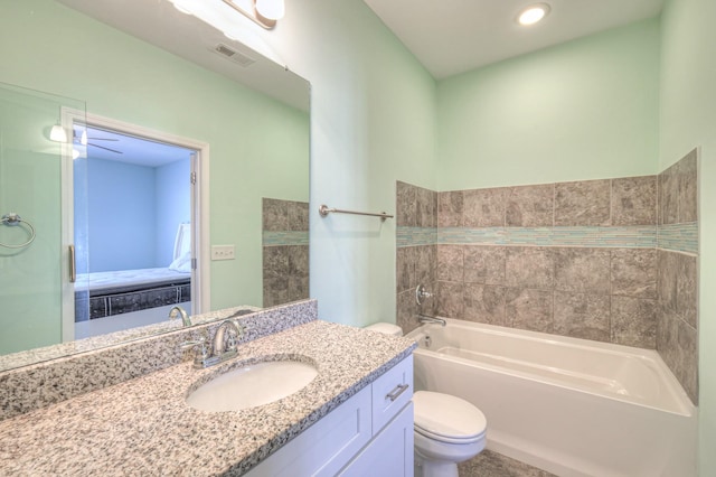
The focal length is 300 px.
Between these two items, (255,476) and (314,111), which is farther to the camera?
(314,111)

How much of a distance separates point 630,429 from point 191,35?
255 cm

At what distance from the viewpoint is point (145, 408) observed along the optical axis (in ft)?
2.36

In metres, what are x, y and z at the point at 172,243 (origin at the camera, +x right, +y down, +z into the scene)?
(-0.62, 0.02, 1.01)

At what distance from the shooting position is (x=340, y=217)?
167 centimetres

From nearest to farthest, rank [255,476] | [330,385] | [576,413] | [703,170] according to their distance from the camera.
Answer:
1. [255,476]
2. [330,385]
3. [703,170]
4. [576,413]

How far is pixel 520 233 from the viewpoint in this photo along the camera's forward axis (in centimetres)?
241

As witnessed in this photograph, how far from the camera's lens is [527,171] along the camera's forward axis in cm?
238

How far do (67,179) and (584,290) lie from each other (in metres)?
2.84

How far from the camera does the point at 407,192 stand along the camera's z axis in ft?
7.62

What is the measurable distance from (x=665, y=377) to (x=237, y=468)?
7.46 ft

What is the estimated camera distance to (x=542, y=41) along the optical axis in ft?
7.25

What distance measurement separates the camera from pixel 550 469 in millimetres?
1681

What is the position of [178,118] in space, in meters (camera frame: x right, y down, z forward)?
(-0.60, -0.40, 1.01)

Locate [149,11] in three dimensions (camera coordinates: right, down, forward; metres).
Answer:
(-0.65, -0.71, 0.95)

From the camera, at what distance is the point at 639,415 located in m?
1.45

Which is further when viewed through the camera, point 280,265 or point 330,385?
point 280,265

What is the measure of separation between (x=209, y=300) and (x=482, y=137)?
2.43 meters

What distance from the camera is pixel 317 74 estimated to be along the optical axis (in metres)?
1.52

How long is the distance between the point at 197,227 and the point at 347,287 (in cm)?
90

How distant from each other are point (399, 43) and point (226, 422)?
249 centimetres

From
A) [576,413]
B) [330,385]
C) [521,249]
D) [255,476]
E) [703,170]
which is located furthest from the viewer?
[521,249]
